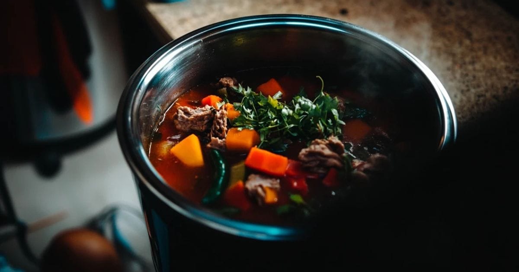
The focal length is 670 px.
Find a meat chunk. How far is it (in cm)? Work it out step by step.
Location: (322, 155)
Opposite edges: (301, 162), (343, 148)
Span in pixels = √((343 − 301)² + (162 − 148)²) = 44 px
Actual span ≈ 3.0 cm
Distance from the camera = focal length × actual span ÷ span in pixels = 670 × 3.0 ÷ 44 = 45.7 cm
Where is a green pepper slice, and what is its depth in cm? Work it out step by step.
Location: (217, 178)
Opposite edges: (213, 202), (219, 151)
Span in pixels = √((219 − 213)² + (202 − 151)²) = 51 px
Actual span ≈ 3.5 cm
Distance from the camera = focal length × actual span ÷ span in pixels = 670 × 3.5 ÷ 51 = 46.0 cm
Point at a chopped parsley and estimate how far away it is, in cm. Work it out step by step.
Location: (288, 116)
Opposite edges: (236, 117), (341, 118)
Span in pixels = √((341 − 236)² + (118 − 117)²) = 105 px
Actual span ≈ 7.5 cm
Distance from the camera = focal length × actual span ÷ span in pixels = 670 × 7.5 ÷ 105 = 47.9 cm
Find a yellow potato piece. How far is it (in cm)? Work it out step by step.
Location: (189, 151)
Opposite edges: (180, 141), (202, 166)
Span in pixels = √((202 − 180)² + (166 − 141)²) = 33 px
Actual span ≈ 2.4 cm
Distance from the camera = focal length × actual span ÷ span in pixels = 670 × 2.4 ÷ 33 = 48.7 cm
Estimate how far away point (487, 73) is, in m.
0.58
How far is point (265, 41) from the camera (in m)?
0.52
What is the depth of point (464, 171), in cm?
47.1
